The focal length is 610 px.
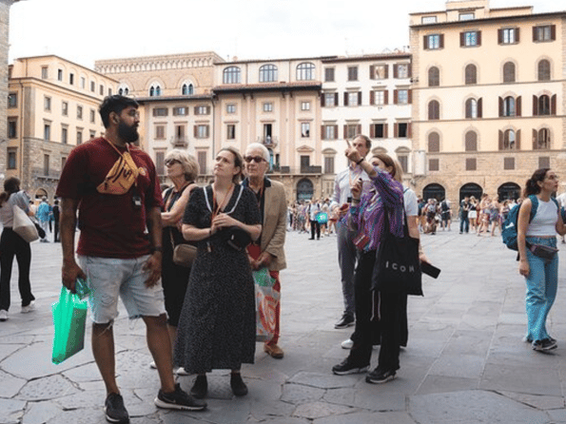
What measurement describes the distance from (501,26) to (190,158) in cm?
4668

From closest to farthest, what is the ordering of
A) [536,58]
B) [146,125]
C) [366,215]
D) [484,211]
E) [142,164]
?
[142,164], [366,215], [484,211], [536,58], [146,125]

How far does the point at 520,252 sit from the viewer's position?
5.01 meters

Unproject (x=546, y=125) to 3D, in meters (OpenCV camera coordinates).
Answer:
(19.68, -6.50, 45.77)

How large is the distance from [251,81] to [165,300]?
52.6 metres

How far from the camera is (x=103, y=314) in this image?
332 centimetres

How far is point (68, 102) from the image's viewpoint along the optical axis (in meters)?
55.8

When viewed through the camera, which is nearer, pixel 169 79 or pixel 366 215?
pixel 366 215

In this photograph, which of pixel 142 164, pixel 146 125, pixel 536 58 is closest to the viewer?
pixel 142 164

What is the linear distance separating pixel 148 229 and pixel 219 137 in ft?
173

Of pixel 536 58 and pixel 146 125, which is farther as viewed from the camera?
pixel 146 125

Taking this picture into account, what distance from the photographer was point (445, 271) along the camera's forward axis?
11.1 metres

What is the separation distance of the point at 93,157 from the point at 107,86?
62718 millimetres

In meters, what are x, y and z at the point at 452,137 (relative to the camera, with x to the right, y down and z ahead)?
(13.15, -5.80, 47.49)

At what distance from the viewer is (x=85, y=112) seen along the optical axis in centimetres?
5842

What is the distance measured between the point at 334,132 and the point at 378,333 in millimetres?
48107

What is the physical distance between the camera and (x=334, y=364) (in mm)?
4508

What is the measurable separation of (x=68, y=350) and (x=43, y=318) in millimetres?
3211

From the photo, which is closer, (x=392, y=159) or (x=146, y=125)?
(x=392, y=159)

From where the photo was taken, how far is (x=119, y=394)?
11.1 ft

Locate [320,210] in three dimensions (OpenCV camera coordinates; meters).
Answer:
(1.51, -0.06, 24.79)

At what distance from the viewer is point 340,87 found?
51682 mm

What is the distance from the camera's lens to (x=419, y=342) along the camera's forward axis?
17.2 ft
